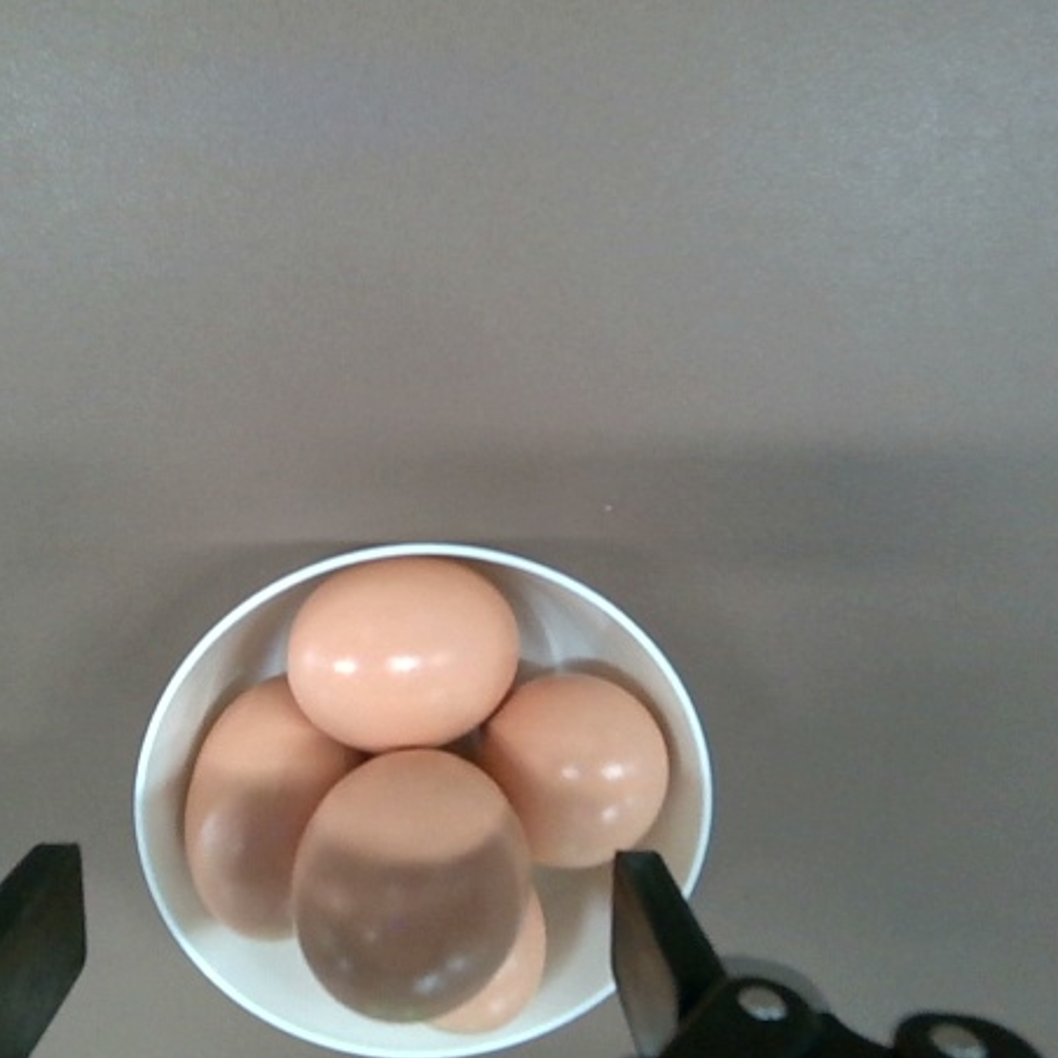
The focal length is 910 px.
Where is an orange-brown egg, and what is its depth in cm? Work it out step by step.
Location: (265, 764)
Edges: (214, 913), (299, 710)
Apparent size = √((299 − 214)² + (913 − 710)²) = 220 px
Actual size ≈ 4.8 cm
Depth = focal length × actual size / apparent size = 910 × 4.8 / 220 = 19.9 cm
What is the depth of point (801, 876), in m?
0.248
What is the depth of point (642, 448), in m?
0.216
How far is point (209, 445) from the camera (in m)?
0.212
